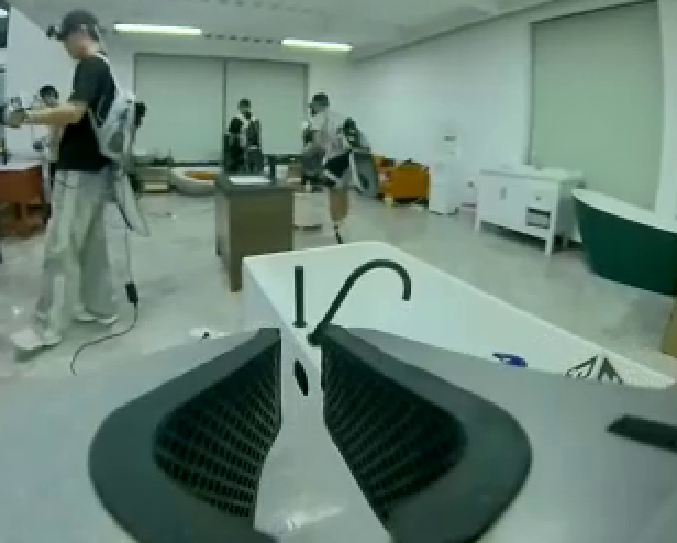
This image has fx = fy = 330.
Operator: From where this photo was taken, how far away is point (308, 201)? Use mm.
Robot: About 3644 mm.
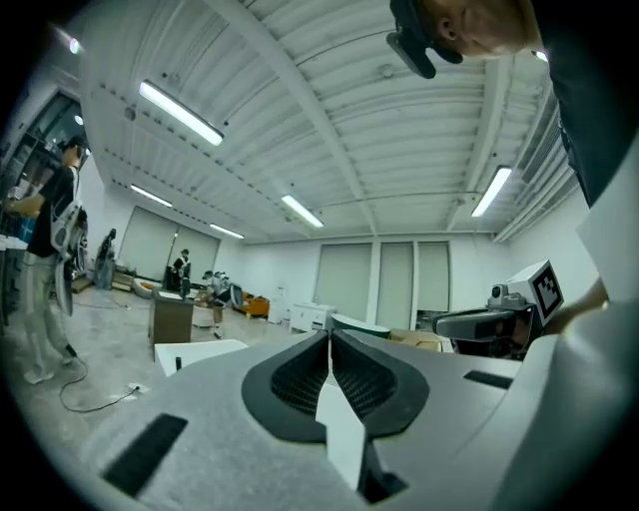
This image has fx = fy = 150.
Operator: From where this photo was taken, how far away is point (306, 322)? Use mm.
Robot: About 3386 mm.
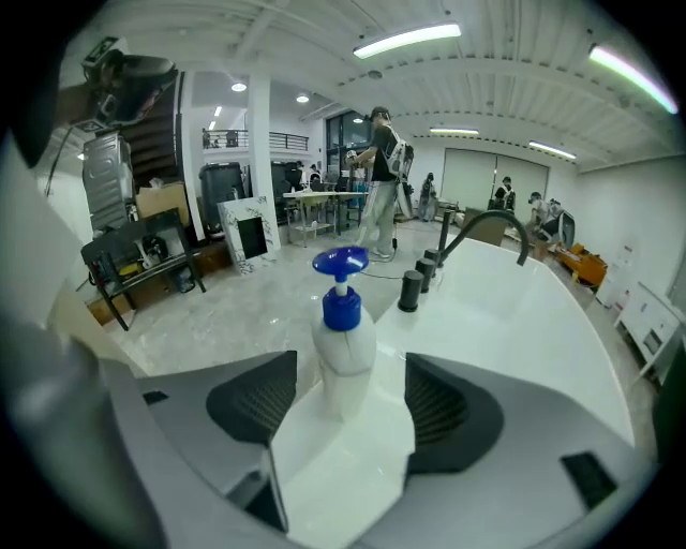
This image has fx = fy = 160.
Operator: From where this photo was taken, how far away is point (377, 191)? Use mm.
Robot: About 1591 mm.
